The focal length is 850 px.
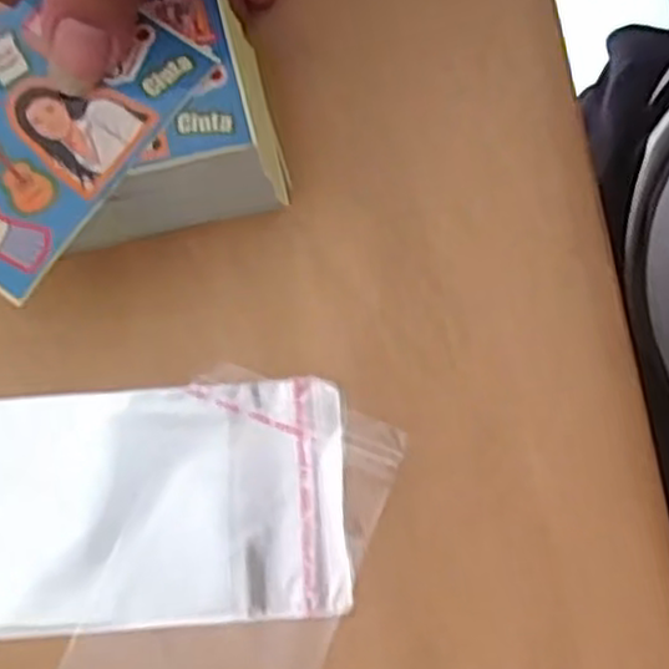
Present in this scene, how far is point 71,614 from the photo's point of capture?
0.245 meters

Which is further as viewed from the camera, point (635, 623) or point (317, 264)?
point (317, 264)

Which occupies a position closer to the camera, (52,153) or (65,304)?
(52,153)

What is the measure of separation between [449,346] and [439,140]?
7.1 cm

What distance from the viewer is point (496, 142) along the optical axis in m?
0.281

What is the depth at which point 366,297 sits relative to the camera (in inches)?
10.61

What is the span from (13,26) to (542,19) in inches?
6.66

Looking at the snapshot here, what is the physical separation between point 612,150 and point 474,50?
17.6cm

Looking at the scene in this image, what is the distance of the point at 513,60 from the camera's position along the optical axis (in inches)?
11.40

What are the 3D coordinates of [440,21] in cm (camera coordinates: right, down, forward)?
(3.6, -10.6, 29.7)

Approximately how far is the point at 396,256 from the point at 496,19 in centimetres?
9.2

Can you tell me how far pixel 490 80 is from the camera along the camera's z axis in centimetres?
28.9

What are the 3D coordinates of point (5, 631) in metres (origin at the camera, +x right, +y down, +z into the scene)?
(-0.095, 0.086, 0.245)

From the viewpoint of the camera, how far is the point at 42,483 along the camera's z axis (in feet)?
0.843

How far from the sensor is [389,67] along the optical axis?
296mm

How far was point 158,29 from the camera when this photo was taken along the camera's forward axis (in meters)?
0.258

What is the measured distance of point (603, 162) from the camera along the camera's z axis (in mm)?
441

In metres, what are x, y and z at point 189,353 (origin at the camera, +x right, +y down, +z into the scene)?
(-0.045, 0.006, 0.266)

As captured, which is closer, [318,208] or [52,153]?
[52,153]

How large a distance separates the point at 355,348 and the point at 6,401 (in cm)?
10.9

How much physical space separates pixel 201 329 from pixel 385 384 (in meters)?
0.061
